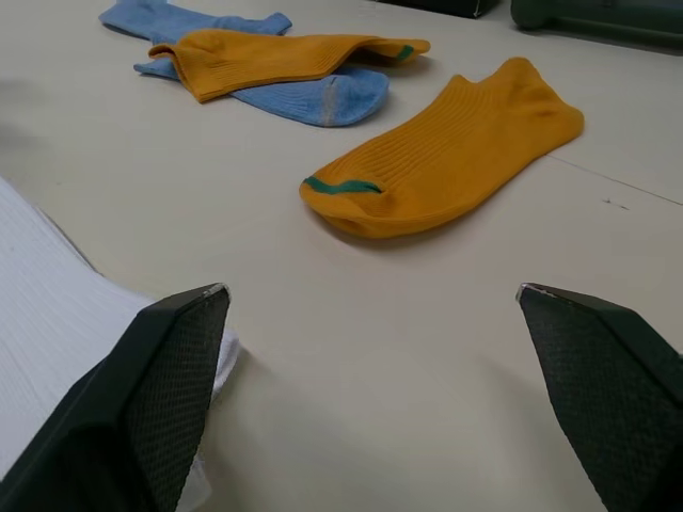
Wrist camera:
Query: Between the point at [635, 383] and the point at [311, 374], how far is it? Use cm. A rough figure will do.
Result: 10
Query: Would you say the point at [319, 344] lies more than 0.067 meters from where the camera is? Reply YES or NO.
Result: YES
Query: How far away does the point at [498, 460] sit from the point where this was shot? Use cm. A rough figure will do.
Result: 12
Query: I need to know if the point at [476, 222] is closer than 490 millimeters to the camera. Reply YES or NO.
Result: YES
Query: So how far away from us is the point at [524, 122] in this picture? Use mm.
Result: 258
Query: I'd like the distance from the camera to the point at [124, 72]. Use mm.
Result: 328
